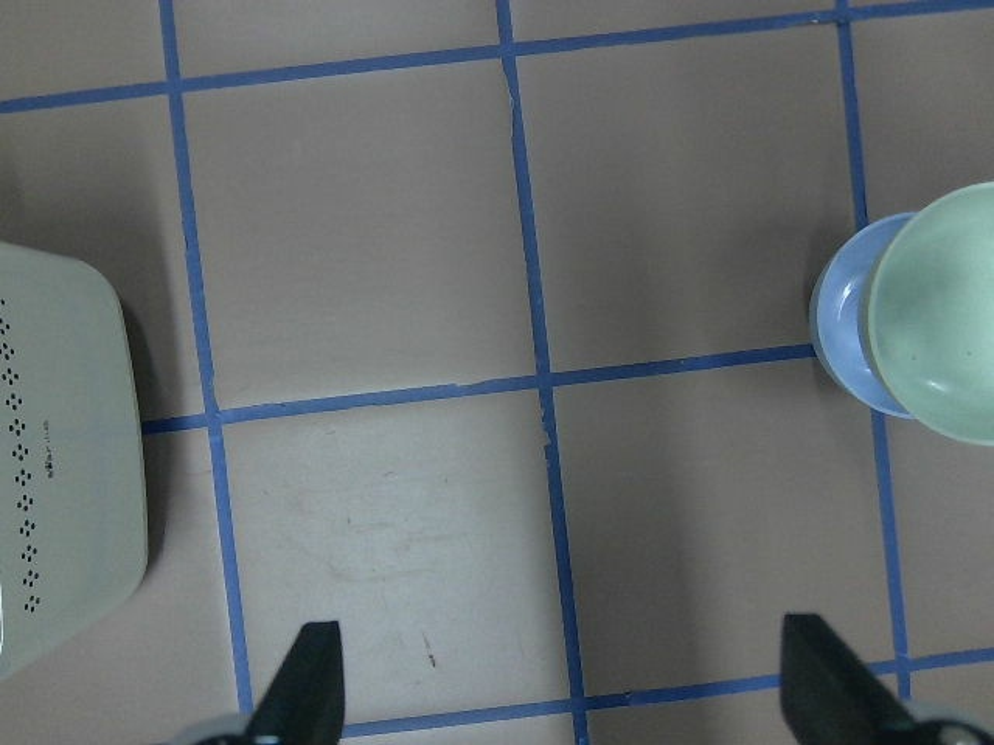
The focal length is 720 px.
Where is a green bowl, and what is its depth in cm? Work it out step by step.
Position in the image: (926, 329)
Edge pixels: (927, 208), (927, 424)
Apparent span = 424 - 208 = 216 px
Actual span ≈ 13.1 cm
Distance = focal length · actual span / apparent span = 720 · 13.1 / 216 = 43.7 cm
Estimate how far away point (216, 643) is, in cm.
52.3
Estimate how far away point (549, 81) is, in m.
0.516
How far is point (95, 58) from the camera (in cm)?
51.2
